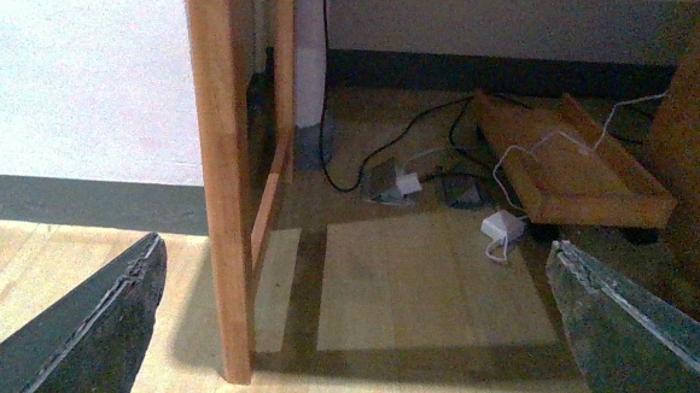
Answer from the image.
Work out how far left or right the desk leg located at 217,123 is from the claw. Answer in a sentence. -> The left/right displacement of the desk leg located at 217,123 relative to the tool tip is 93 millimeters left.
find the forward offset of the desk leg located at 217,123 from the fingertips along the tool axis
Answer in a sentence. -> Projected onto the approach axis, the distance from the fingertips to the desk leg located at 217,123 comes to 307 millimeters.
